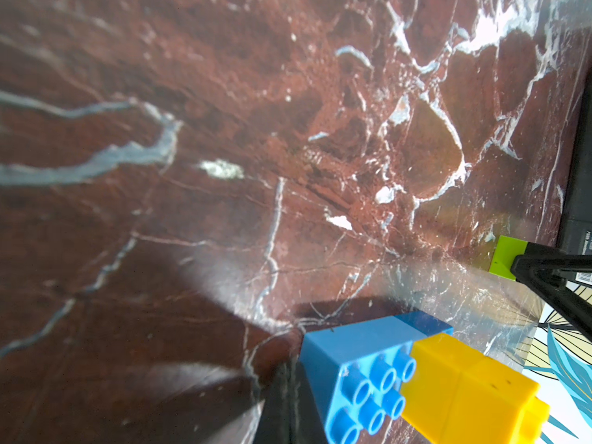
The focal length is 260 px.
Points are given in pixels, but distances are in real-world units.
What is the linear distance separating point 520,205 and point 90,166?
12.59 inches

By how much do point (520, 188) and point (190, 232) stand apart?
0.289 m

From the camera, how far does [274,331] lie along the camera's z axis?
0.296 ft

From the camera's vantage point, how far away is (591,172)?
1.159 ft

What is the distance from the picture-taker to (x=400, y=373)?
0.108m

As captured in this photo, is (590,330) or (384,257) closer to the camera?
(384,257)

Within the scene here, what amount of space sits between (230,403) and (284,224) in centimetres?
5.7

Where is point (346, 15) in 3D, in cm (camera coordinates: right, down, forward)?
(1.5, -5.9, 8.1)

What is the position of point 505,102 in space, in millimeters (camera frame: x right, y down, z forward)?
(134, -72, 175)

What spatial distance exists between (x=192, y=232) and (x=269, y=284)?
0.030 metres

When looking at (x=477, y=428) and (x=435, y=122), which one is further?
(x=435, y=122)

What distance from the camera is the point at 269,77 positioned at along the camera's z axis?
0.069 metres

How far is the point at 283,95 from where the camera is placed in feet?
0.239

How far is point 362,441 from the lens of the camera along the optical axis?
15.3cm

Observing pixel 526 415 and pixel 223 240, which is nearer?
pixel 223 240

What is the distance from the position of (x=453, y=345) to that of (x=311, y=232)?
91 millimetres

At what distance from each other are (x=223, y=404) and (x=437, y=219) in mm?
134

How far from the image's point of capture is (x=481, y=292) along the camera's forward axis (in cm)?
23.6

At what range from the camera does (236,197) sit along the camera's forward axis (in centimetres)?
7.1

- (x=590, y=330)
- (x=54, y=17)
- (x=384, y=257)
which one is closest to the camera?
(x=54, y=17)

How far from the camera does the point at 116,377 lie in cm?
6.1

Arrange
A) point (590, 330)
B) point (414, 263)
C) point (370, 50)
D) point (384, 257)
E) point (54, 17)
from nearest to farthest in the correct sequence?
point (54, 17) < point (370, 50) < point (384, 257) < point (414, 263) < point (590, 330)

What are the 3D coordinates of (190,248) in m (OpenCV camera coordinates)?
(-0.027, 0.006, 0.066)
